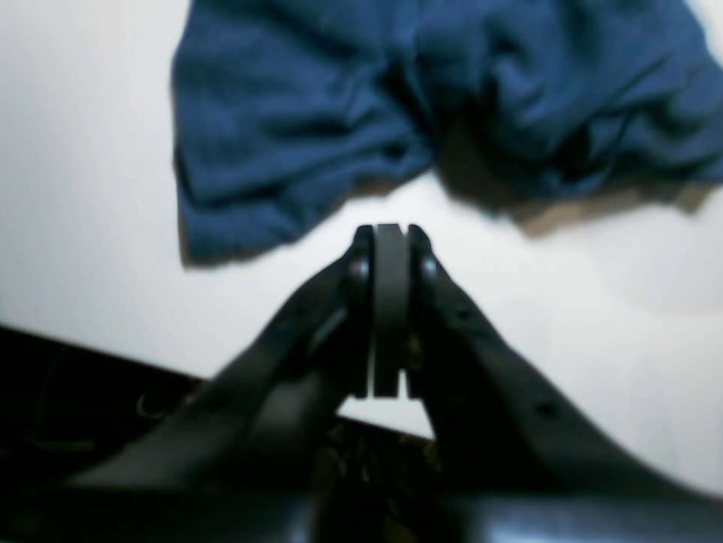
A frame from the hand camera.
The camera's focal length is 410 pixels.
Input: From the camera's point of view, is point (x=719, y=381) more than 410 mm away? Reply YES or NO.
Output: NO
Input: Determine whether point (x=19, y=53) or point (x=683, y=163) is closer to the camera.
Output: point (x=19, y=53)
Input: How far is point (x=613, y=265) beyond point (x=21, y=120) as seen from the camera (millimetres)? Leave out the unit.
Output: 58
